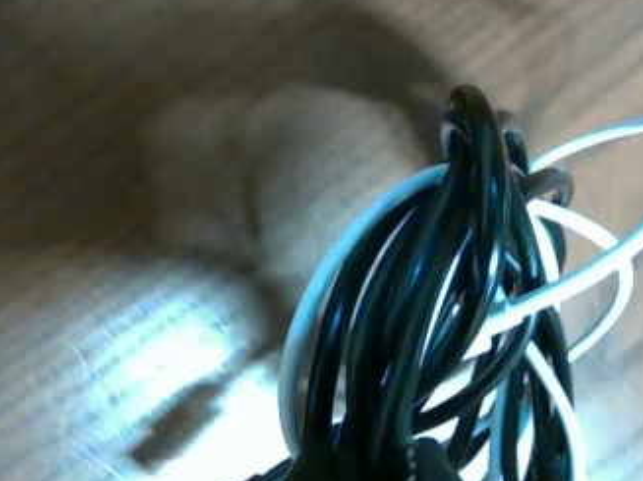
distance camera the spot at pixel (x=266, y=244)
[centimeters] 14.7 cm
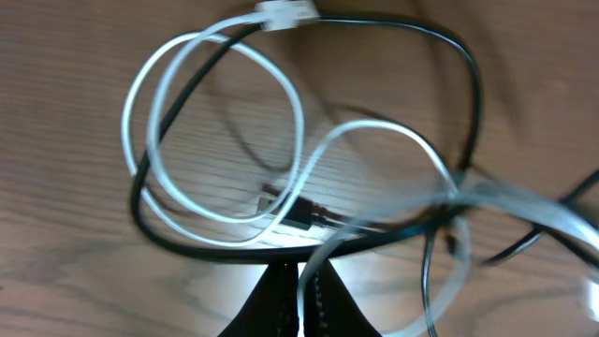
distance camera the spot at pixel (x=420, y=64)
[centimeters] 16.6 cm
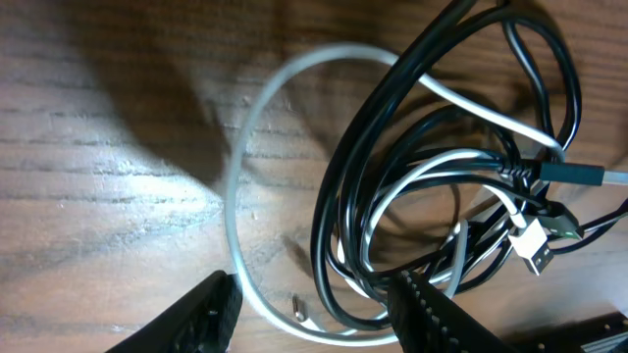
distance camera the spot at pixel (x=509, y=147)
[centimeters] 12.7 cm
